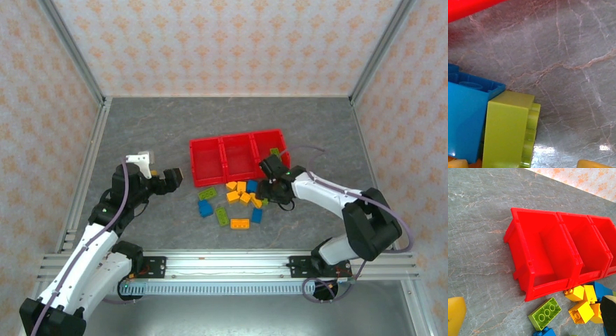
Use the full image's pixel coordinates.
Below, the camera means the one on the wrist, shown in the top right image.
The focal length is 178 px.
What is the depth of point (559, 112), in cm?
10.9
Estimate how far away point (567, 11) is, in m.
0.096
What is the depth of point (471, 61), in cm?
11.1
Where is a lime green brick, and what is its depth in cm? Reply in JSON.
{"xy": [507, 148], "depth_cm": 8.4}
